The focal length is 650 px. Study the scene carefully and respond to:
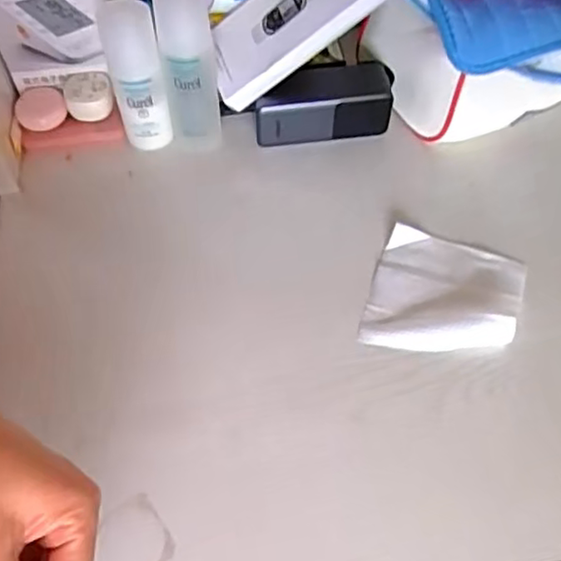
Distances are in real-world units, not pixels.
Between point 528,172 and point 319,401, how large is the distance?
0.297 meters

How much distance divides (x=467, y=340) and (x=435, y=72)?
0.820 feet

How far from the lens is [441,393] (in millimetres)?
499

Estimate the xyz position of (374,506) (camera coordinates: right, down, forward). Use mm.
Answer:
(65, 157, 455)

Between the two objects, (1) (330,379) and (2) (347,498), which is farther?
(1) (330,379)

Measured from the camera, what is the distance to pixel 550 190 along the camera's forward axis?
595 millimetres

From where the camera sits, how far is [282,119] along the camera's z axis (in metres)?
0.606

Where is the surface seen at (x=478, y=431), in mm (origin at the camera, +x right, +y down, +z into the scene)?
(146, 112, 486)

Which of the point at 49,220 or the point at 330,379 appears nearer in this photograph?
the point at 330,379

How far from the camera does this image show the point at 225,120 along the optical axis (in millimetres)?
656

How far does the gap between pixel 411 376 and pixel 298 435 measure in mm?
100

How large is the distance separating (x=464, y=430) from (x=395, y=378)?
62 mm

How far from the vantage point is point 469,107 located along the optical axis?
59.3 cm

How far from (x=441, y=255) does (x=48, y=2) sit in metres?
0.407

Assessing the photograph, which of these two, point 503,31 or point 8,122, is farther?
point 8,122

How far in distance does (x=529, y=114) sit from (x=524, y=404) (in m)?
0.284

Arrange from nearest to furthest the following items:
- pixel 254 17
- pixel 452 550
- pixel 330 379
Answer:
pixel 452 550, pixel 330 379, pixel 254 17

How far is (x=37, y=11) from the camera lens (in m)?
0.560

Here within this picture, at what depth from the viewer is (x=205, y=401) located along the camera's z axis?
20.11 inches

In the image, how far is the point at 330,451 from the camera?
47.6 cm

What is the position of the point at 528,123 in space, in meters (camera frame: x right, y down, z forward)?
(0.238, -0.151, 0.624)

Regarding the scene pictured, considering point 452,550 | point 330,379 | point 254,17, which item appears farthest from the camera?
point 254,17

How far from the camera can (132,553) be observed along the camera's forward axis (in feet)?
1.431
